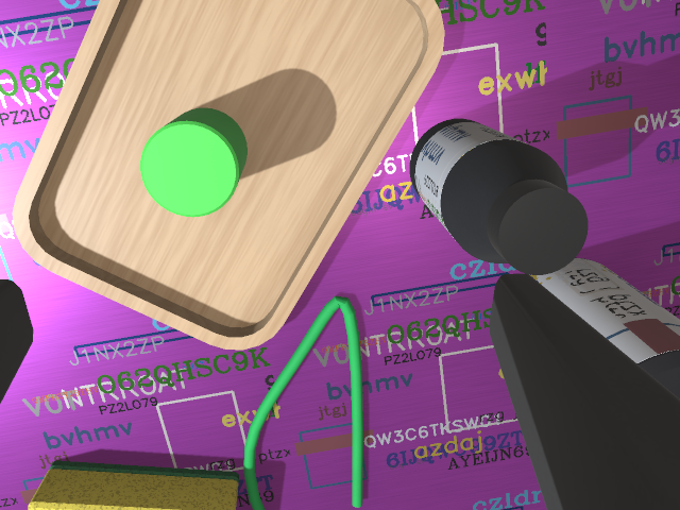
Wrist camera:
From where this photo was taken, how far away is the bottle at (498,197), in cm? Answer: Depth: 20.5 cm.
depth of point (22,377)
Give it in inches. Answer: Roughly 12.8 in from the viewpoint.
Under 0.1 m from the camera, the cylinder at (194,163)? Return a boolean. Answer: false
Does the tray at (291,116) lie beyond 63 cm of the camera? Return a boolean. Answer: false
